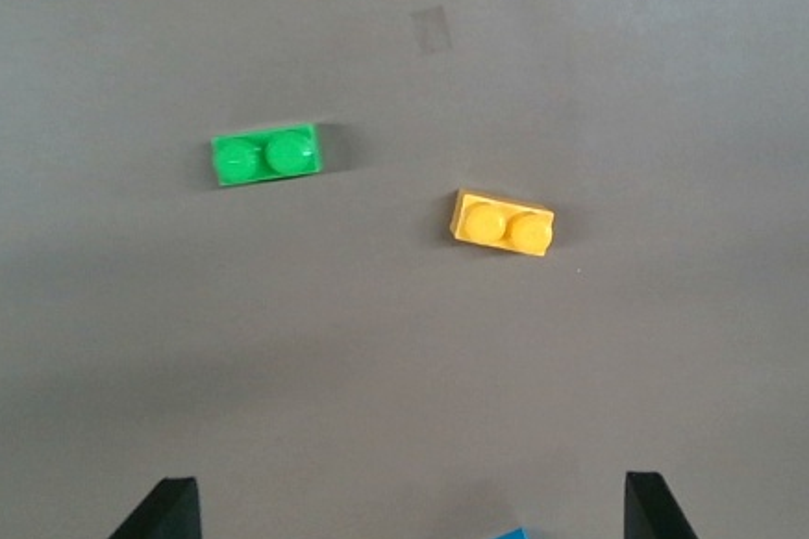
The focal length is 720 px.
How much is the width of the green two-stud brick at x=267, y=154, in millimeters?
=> 31 mm.
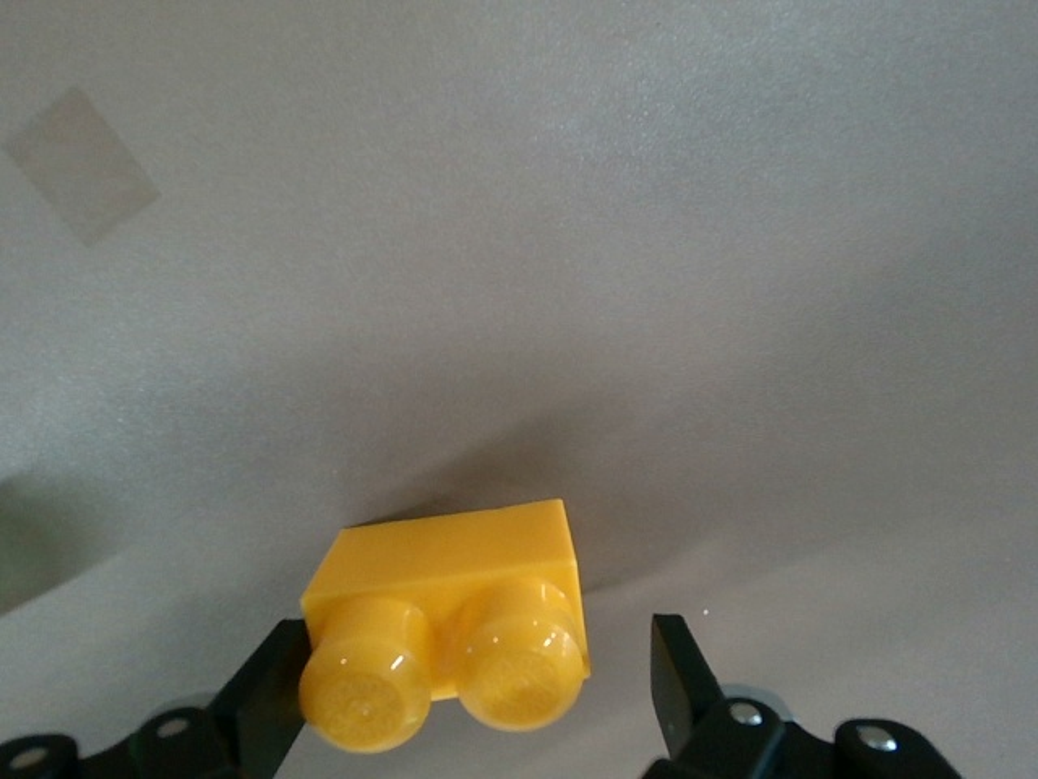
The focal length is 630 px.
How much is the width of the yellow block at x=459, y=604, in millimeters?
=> 57 mm.
